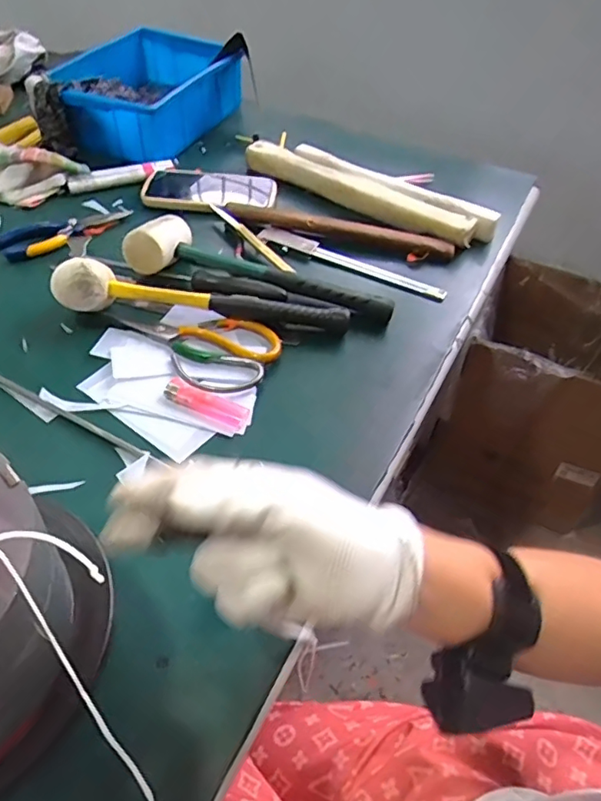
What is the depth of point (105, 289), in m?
0.507
